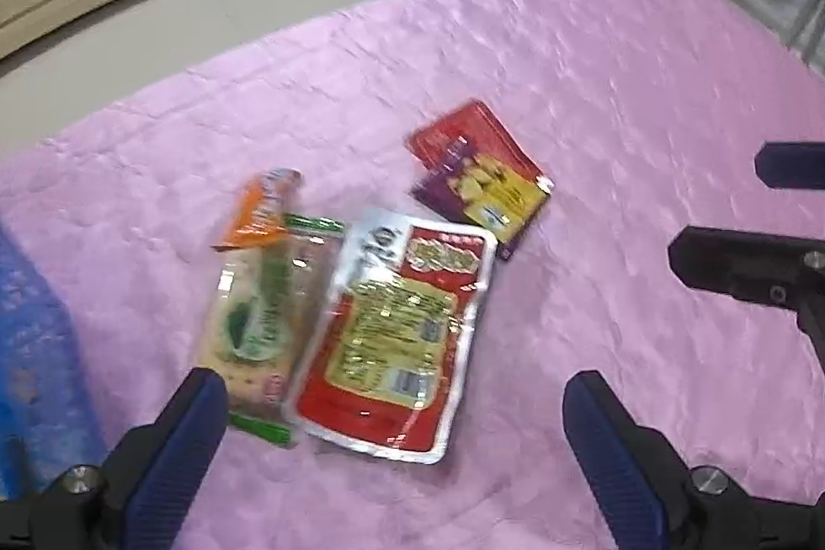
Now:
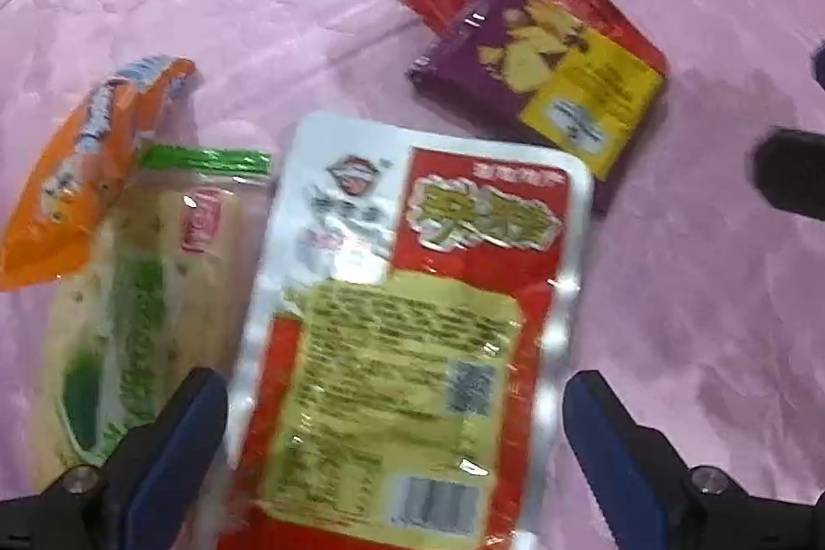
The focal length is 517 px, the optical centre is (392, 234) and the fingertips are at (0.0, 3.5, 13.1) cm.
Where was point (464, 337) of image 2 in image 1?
[430, 308]
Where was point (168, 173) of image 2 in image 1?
[291, 227]
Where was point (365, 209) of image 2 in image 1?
[387, 251]
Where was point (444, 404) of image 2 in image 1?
[418, 336]
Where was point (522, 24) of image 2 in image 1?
[471, 166]
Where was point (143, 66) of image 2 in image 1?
[278, 173]
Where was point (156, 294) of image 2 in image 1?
[284, 278]
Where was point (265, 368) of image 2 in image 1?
[335, 316]
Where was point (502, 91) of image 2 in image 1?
[457, 200]
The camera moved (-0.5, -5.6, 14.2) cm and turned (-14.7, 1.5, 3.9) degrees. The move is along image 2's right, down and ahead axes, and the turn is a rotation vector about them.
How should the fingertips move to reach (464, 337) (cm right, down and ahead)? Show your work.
In image 1: (430, 308)
Lens distortion: small
With the camera's turn undone = (430, 308) rotated by (14.7, -1.5, -3.9) degrees = (417, 172)
Disparity in y = 172 − 337 = -165 px
Pixels from centre = 172 − 234 = -62 px
Depth = (focal length × move down − pixels from centre × move ahead) ÷ disparity = (517 × (-5.6) − (-62) × 14.2) ÷ (-165) = (-2895.2 − (-880.4)) ÷ (-165) = -2014.8 ÷ (-165) = 12.2 cm
Right of the camera = (x − centre x) × depth ÷ focal length = (464 − 392) × 12.2 ÷ 517 = 1.7 cm
Down from the camera = (y − centre y) × depth ÷ focal length = (337 − 234) × 12.2 ÷ 517 = 2.4 cm
From the fingertips = (right, down, depth) − fingertips = (1.7, 2.4, 12.2) − (0.0, 3.5, 13.1) = (1.7, -1.1, -0.9) cm
Between the fingers? maybe
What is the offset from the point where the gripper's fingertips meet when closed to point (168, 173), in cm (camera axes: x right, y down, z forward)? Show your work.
In image 1: (291, 227)
Lens distortion: too large to triangulate
Estimated depth ≈ 13.2 cm
Right of the camera ≈ -6.1 cm
Down from the camera ≈ -1.7 cm
From the fingertips = (right, down, depth) − fingertips = (-6.1, -1.7, 13.2) − (0.0, 3.5, 13.1) = (-6.1, -5.2, 0.1) cm
Between the fingers? no
